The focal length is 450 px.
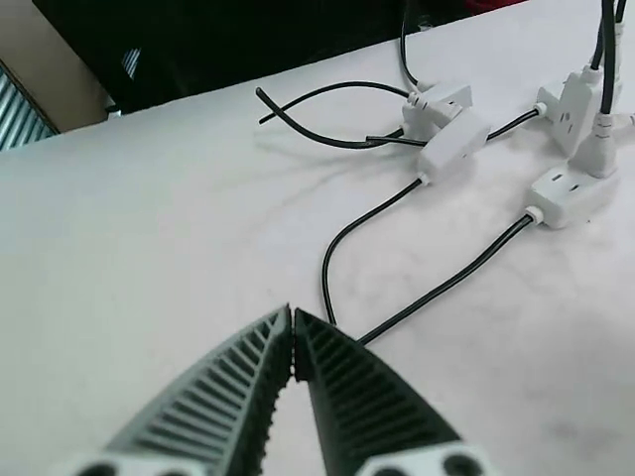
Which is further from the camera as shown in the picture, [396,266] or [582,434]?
[396,266]

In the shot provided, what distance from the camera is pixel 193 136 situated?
35.3cm

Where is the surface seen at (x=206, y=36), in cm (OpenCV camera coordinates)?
(-9.4, -18.4, 42.5)

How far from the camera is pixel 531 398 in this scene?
195 mm

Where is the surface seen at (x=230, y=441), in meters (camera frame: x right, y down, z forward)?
(-0.015, 0.040, 0.086)

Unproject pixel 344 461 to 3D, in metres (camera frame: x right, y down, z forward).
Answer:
(0.007, 0.043, 0.084)

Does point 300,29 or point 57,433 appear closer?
point 57,433

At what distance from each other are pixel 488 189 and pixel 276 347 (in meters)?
0.19

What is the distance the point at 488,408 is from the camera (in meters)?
0.20

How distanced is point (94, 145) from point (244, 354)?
0.32 metres

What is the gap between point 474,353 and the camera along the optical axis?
21.0 centimetres

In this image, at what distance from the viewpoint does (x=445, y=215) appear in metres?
0.26

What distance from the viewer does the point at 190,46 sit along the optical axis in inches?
17.09

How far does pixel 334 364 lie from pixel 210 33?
0.39 meters

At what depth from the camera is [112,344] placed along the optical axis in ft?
0.82

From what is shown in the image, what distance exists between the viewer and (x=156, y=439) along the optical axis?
8.5cm

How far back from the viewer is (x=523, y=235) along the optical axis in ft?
0.79

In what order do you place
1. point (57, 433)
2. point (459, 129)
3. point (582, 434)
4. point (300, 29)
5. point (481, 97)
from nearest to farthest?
point (582, 434) → point (57, 433) → point (459, 129) → point (481, 97) → point (300, 29)

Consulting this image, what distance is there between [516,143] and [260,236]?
16.7 centimetres

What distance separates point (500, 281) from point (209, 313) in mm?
155

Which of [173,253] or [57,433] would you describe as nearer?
[57,433]

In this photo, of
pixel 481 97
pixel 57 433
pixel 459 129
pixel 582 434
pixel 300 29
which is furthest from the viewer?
pixel 300 29

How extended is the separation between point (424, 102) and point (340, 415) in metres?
0.23
